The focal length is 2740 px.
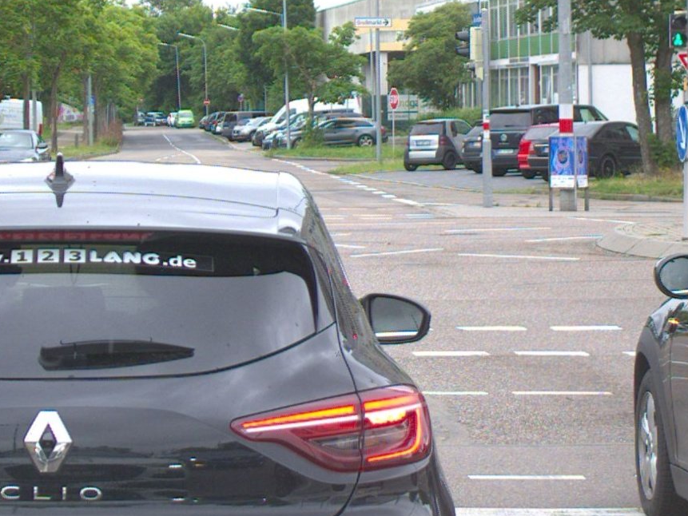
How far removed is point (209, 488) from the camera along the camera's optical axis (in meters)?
5.34

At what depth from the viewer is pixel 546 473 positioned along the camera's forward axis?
12.6 m

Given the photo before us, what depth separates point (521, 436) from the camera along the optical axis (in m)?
14.1

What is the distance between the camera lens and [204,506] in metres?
5.35

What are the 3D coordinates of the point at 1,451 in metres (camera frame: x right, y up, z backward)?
(-0.67, -0.38, -5.31)

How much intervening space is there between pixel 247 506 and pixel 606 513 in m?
6.01

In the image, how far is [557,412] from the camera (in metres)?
15.2

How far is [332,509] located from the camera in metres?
5.52

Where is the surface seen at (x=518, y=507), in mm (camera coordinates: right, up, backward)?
(715, -1015, -11295)

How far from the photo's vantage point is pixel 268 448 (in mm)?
5400

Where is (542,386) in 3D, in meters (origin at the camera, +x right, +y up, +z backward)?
(1.20, -0.77, -16.76)

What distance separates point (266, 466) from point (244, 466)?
0.05 m

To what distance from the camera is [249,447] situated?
5317 mm

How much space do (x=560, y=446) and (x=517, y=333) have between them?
669 centimetres

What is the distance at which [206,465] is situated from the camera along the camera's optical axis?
5.37 metres

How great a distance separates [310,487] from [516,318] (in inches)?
646
